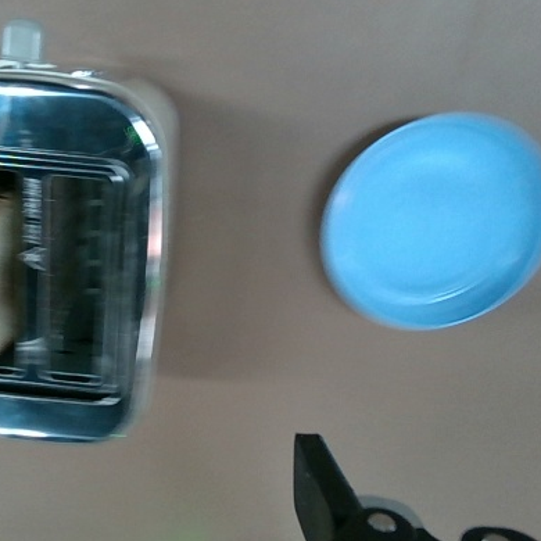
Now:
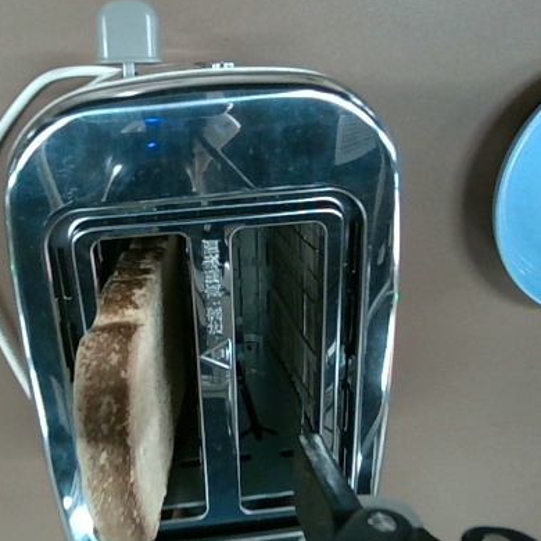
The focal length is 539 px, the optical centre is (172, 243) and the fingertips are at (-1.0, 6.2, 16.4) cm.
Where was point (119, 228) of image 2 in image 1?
out of view
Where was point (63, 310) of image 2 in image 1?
out of view
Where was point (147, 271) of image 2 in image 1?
[3, 197]
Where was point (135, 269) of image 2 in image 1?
out of view
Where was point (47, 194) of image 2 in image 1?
out of view
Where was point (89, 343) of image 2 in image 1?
out of view
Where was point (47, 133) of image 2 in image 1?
out of view
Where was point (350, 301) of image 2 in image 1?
[121, 237]
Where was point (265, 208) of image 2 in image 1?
[70, 165]
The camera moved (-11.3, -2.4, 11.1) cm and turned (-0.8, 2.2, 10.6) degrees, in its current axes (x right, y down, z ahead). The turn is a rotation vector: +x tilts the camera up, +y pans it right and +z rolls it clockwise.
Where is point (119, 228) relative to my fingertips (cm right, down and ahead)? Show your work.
In image 1: out of view, so can't triangulate
Depth by eye ≈ 19.8 cm
Right of the camera = (x - centre x) * depth / focal length = (119 - 172) * 19.8 / 539 = -1.9 cm
Down from the camera = (y - centre y) * depth / focal length = (228 - 243) * 19.8 / 539 = -0.6 cm
From the fingertips = (right, down, depth) - fingertips = (-1.9, -0.6, 19.8) - (-1.0, 6.2, 16.4) = (-0.9, -6.8, 3.4) cm
Between the fingers? no
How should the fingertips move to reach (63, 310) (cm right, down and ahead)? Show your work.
In image 1: out of view, so can't triangulate
Depth by eye ≈ 20.6 cm
Right of the camera = (x - centre x) * depth / focal length = (63 - 172) * 20.6 / 539 = -4.2 cm
Down from the camera = (y - centre y) * depth / focal length = (310 - 243) * 20.6 / 539 = 2.6 cm
From the fingertips = (right, down, depth) - fingertips = (-4.2, 2.6, 20.6) - (-1.0, 6.2, 16.4) = (-3.2, -3.6, 4.2) cm
Between the fingers? no
